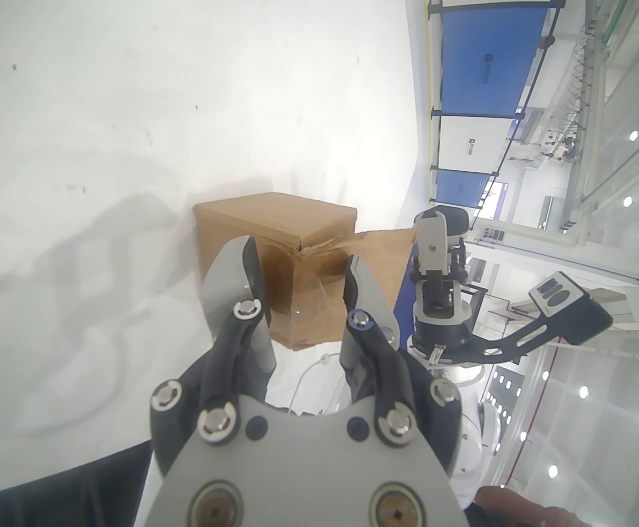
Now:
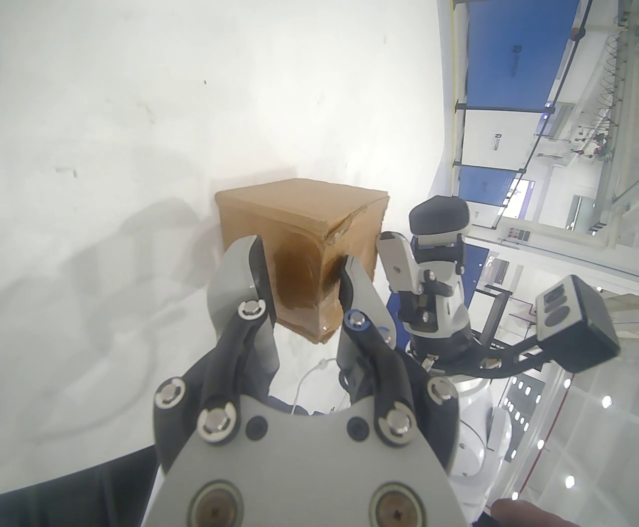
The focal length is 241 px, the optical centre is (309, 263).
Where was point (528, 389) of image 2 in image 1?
[509, 383]
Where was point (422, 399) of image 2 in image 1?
on the gripper
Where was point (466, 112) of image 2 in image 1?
[441, 118]
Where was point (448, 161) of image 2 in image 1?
[424, 166]
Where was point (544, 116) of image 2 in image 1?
[515, 121]
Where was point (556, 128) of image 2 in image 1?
[527, 132]
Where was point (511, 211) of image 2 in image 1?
[486, 212]
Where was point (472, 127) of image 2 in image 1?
[447, 132]
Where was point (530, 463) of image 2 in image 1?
[515, 455]
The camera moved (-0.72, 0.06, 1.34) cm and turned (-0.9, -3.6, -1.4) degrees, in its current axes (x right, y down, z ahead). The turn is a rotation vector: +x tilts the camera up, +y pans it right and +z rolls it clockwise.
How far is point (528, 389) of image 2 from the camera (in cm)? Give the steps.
Match in image 1: (509, 383)
Lens distortion: too large to triangulate
Depth ≈ 487.0 cm
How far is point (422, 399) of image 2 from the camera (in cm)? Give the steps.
Match in image 1: it moves with the camera, so can't triangulate
Depth ≈ 7.0 cm
